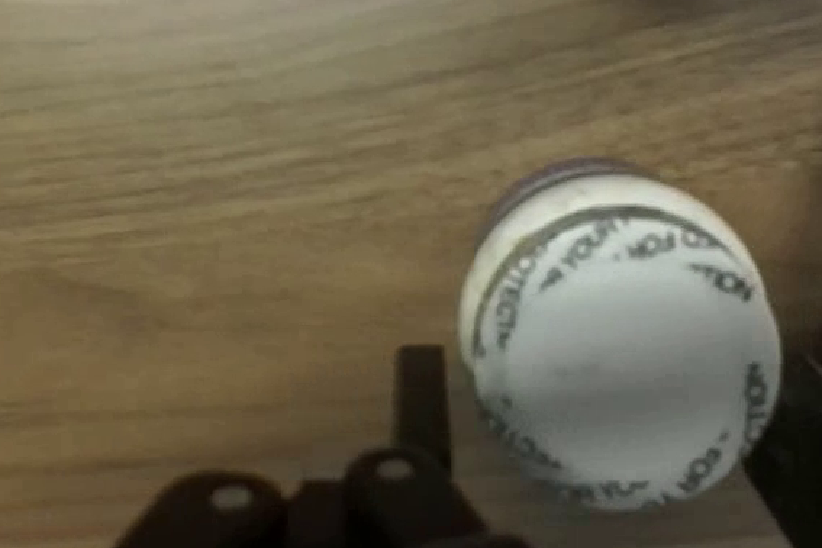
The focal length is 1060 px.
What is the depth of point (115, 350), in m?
0.232
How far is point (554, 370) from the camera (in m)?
0.143
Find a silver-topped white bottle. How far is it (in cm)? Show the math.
Location: (635, 355)
Opposite edges: (467, 274), (773, 408)
Apparent span = √((773 - 467)² + (408 - 274)²) = 334 px
Real span ≈ 4.6 cm
Depth = focal length · real span / apparent span = 1060 · 4.6 / 334 = 14.6 cm
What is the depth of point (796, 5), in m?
0.206
